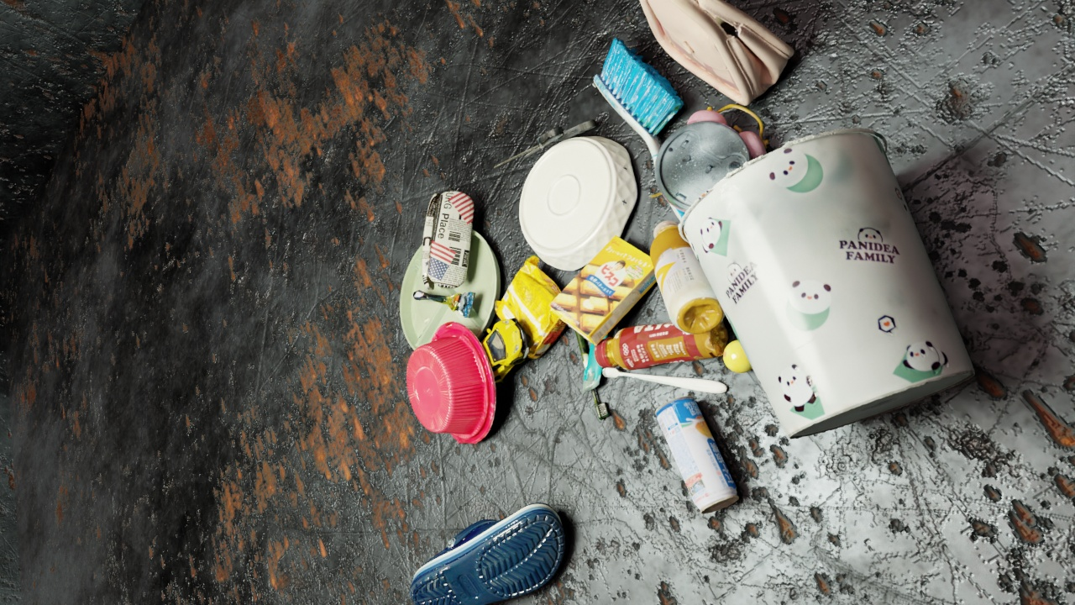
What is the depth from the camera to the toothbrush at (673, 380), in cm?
100.8
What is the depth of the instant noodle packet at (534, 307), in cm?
115.0
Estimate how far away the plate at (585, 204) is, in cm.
114.0
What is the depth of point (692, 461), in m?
0.91
